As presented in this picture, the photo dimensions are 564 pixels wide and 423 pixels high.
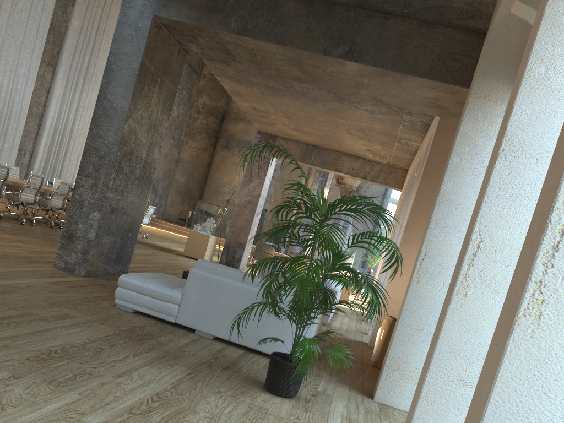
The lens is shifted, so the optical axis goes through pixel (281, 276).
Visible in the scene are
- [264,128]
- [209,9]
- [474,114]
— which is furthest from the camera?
[264,128]

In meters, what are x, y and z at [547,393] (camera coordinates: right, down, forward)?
(0.74, 0.32, 1.35)

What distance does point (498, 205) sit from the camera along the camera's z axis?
89.3 inches

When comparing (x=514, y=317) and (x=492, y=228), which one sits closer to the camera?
(x=514, y=317)

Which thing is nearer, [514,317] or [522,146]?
[514,317]

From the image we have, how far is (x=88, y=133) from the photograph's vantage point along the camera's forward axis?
5932 mm

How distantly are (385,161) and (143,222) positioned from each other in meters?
7.34

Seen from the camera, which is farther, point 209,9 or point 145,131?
point 145,131

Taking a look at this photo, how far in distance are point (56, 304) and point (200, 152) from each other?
2549 cm

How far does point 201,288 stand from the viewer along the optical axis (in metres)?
4.75

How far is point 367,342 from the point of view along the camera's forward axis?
7.44 meters

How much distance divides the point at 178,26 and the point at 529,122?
493 centimetres

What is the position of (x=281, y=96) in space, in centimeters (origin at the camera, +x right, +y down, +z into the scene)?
(-1, -356, 955)

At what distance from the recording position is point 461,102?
5.64 metres

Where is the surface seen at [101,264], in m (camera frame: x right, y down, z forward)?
(-2.35, -0.17, 6.29)

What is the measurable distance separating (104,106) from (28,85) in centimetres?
1181

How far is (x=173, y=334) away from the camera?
4.52m

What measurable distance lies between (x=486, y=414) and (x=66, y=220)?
577cm

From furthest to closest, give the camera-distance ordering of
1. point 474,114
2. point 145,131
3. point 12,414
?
1. point 145,131
2. point 474,114
3. point 12,414

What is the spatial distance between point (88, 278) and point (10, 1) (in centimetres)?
1231

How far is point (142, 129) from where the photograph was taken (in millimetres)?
6293

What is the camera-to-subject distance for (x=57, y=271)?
588 cm

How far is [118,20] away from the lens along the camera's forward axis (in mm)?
5832
